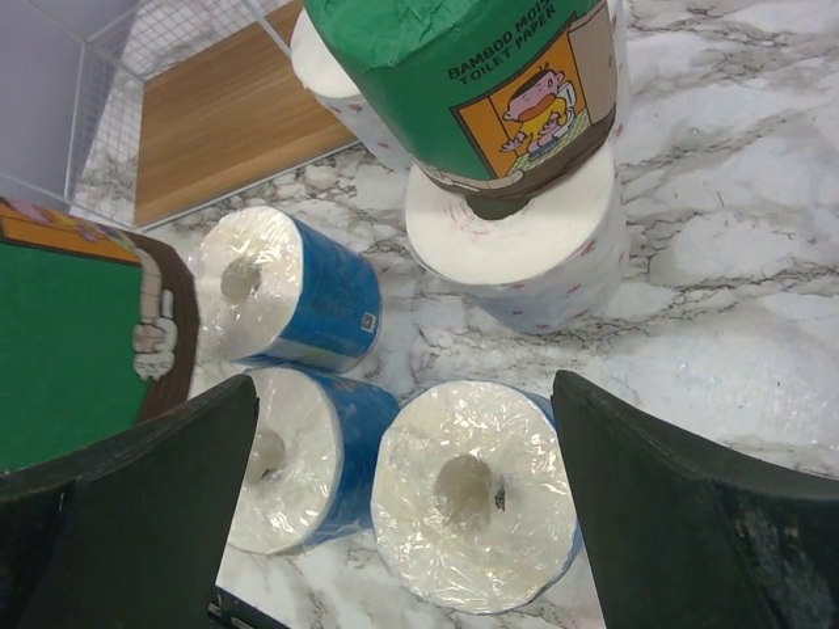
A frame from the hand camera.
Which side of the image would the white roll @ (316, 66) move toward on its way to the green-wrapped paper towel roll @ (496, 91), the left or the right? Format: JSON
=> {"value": "right"}
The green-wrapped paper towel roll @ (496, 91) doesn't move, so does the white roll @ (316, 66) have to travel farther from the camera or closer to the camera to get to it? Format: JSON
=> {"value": "closer"}
